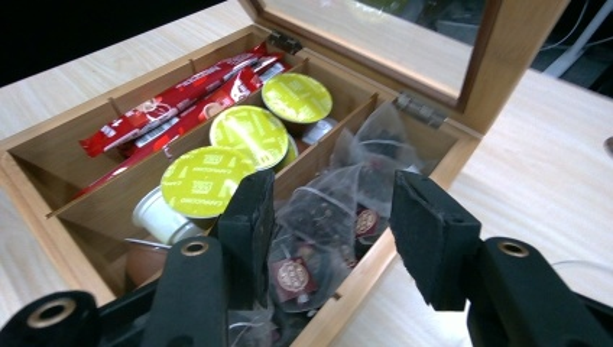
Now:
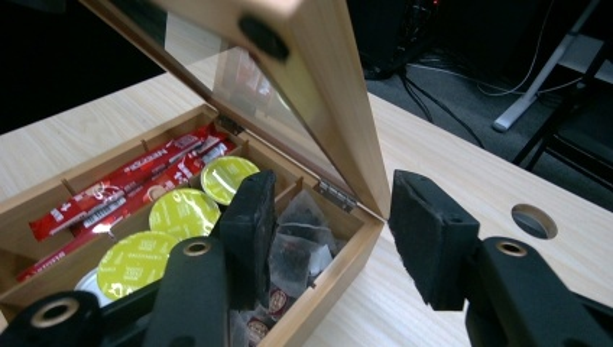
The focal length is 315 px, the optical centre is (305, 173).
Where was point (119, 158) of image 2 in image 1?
[167, 76]
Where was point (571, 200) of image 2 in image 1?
out of view
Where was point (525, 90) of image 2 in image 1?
[571, 44]
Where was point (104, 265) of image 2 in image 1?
[168, 179]
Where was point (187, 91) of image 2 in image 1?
[223, 29]
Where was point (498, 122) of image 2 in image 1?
hidden
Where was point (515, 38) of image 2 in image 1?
out of view
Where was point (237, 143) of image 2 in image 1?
[295, 63]
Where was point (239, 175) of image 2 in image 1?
[304, 92]
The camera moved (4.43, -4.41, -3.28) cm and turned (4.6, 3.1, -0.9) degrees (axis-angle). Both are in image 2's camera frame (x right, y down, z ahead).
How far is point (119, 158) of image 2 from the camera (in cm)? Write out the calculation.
In image 1: (167, 76)
Lens distortion: small
Without the rotation = (167, 76) rotated by (-4.6, -3.1, 0.9) degrees = (151, 99)
Disparity in y = 99 - 158 = -59 px
Pixels from centre = 99 - 173 = -74 px
Depth = (focal length * move down - pixels from centre * move ahead) / disparity = (315 * (-4.41) - (-74) * (-3.28)) / (-59) = (-1389.15 - 242.72) / (-59) = -1631.87 / (-59) = 27.7 cm
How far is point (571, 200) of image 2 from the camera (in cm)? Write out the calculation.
In image 1: out of view, so can't triangulate
Depth by eye ≈ 39.5 cm
